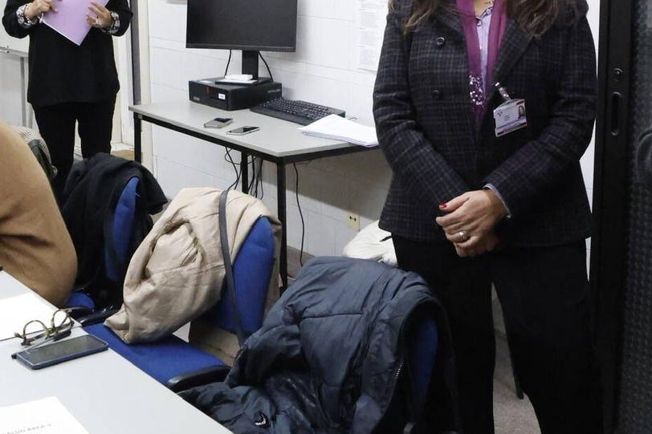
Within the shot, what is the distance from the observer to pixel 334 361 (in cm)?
206

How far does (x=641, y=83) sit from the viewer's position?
2.68 meters

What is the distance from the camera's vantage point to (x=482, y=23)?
233cm

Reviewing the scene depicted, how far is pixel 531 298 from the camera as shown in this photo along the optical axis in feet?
7.77

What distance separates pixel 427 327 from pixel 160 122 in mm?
2625

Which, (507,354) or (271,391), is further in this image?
(507,354)

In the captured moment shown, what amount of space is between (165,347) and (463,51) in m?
1.05

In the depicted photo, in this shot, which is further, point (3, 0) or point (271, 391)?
point (3, 0)

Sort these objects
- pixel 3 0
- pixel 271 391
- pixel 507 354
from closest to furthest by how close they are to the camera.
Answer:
pixel 271 391, pixel 507 354, pixel 3 0

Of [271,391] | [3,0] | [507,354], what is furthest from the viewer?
[3,0]

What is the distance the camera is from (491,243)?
91.8 inches

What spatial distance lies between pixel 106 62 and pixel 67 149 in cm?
46

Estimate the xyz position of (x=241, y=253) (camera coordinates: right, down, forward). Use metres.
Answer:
(-0.20, 0.08, 2.57)

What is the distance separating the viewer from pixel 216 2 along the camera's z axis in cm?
468

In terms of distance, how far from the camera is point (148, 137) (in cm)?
606

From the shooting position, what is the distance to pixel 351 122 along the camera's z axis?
160 inches

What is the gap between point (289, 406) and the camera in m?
2.13

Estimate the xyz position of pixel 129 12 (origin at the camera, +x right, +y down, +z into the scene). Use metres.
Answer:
(-0.92, -0.96, 5.00)

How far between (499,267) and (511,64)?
444 mm

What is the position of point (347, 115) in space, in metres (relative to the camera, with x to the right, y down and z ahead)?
(0.08, -0.41, 4.33)

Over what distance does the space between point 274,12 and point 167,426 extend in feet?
9.88

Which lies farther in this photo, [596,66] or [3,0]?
[3,0]

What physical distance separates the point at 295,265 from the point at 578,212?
8.46 feet
